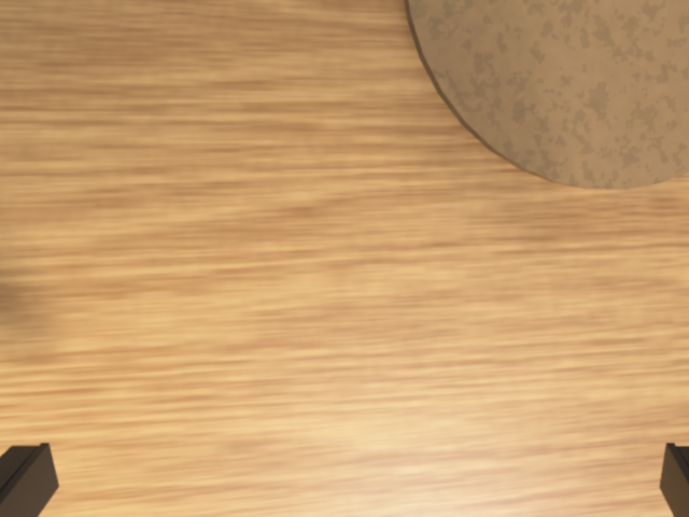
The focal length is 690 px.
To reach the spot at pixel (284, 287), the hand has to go left.
